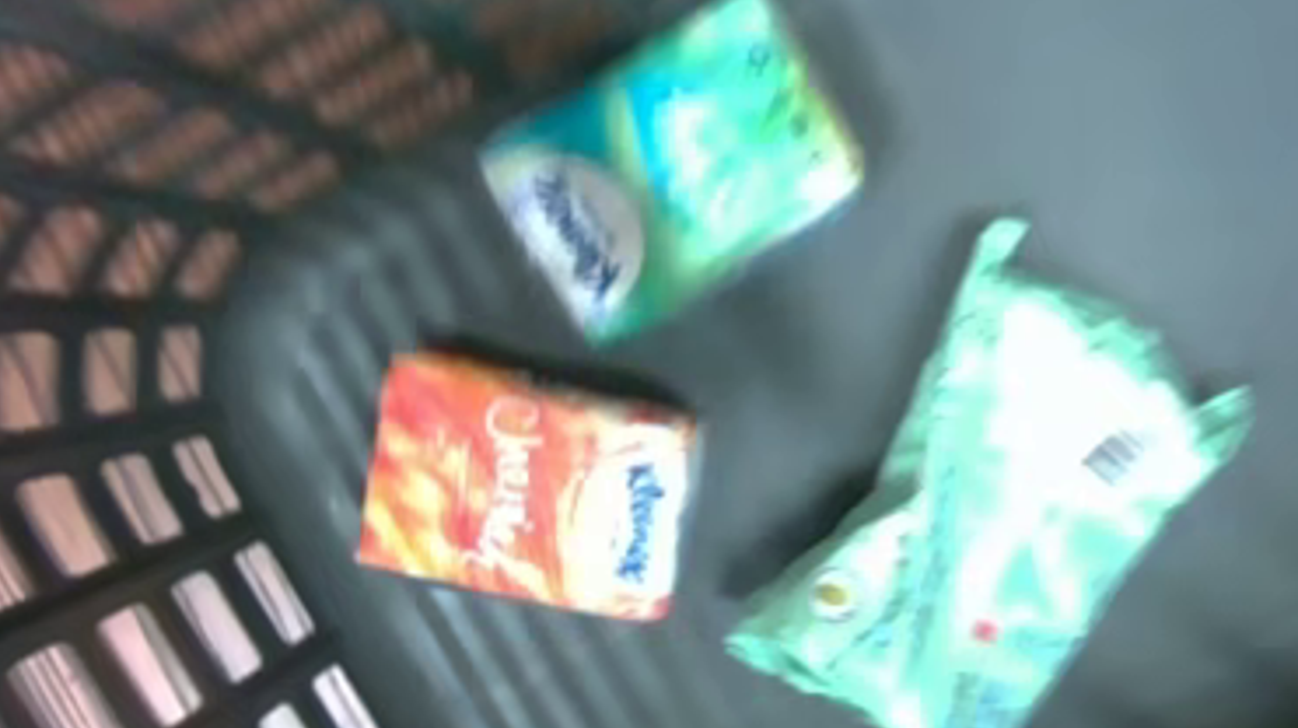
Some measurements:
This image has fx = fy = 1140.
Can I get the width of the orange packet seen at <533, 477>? The orange packet seen at <533, 477>: about 4.9 cm.
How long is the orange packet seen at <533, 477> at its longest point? I'd put the orange packet seen at <533, 477> at 7.2 cm.
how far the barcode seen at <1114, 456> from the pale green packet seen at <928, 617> About 5.8 cm.
